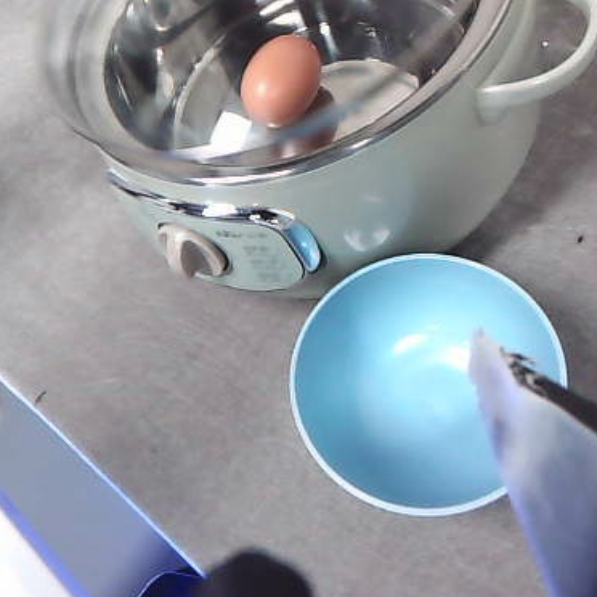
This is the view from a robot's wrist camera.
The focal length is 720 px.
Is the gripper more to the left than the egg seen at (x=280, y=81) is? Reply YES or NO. YES
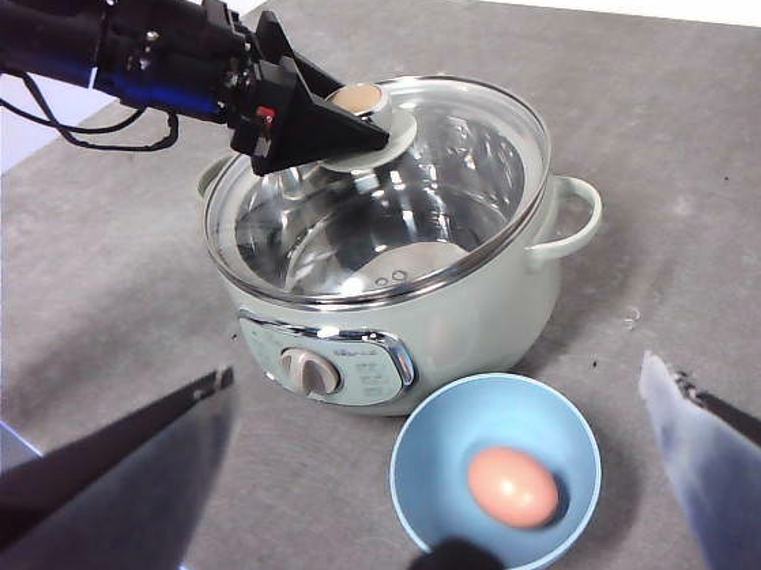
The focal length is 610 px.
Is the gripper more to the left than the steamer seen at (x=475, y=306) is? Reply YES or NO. YES
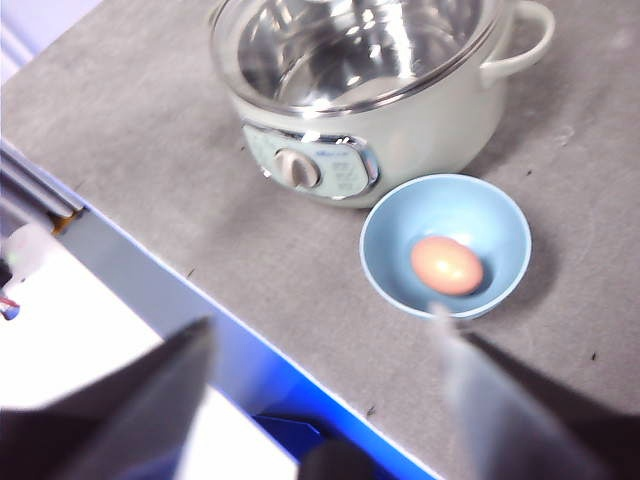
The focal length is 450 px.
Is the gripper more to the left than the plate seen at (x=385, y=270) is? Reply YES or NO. YES
